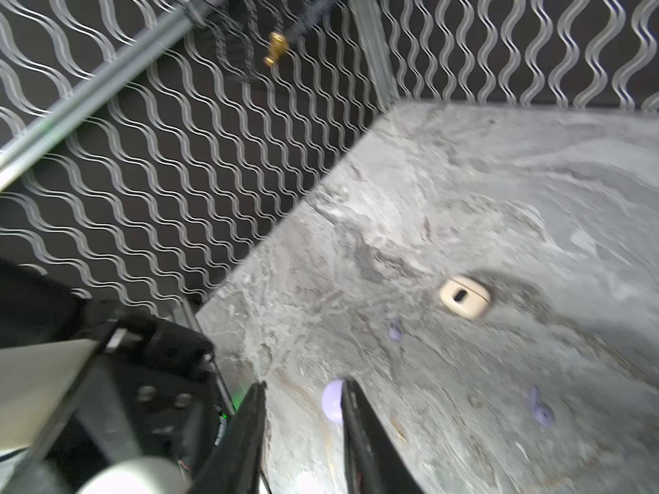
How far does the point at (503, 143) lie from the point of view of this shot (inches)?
20.4

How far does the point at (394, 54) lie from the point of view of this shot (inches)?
27.2

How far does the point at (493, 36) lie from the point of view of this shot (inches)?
20.9

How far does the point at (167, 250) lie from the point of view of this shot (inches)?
22.0

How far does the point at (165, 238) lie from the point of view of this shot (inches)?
21.5

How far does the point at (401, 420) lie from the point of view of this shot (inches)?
13.6

